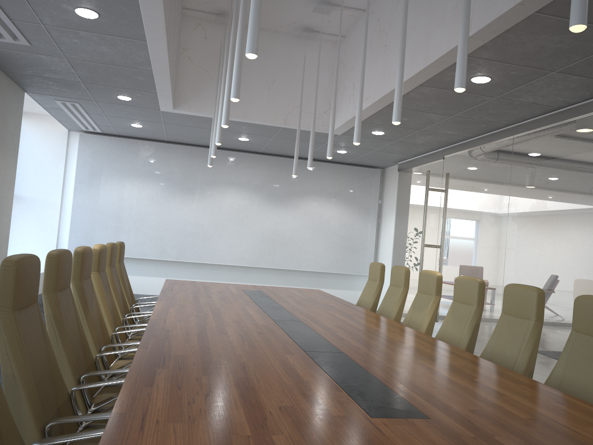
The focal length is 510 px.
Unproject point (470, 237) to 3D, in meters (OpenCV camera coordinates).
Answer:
(2.76, 0.23, 8.14)

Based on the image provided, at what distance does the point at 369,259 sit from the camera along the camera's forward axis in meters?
11.8

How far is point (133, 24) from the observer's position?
15.9 ft

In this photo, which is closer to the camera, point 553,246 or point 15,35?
point 15,35

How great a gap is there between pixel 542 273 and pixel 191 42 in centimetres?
613

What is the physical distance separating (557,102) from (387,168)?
596 cm

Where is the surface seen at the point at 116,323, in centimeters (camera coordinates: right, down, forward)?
(-180, 101, 513)

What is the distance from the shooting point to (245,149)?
11.1 meters

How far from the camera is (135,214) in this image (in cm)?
1077

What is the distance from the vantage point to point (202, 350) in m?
3.06

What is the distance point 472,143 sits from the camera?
326 inches

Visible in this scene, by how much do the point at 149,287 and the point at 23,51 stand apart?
6.09 meters

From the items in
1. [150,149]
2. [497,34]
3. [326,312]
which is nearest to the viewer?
[497,34]

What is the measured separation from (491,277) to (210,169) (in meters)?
6.26

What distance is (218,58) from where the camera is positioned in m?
8.21

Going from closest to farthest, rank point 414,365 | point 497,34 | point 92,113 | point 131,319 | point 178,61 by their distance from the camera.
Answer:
point 414,365 < point 497,34 < point 131,319 < point 178,61 < point 92,113

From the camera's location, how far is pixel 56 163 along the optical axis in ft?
34.8

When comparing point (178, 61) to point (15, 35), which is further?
point (178, 61)

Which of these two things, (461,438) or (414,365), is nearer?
(461,438)

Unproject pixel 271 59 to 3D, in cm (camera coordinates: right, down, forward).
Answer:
(-41, -267, 840)

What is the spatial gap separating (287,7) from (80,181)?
5748 mm

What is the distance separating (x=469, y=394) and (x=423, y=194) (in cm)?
761

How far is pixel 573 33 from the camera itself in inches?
167
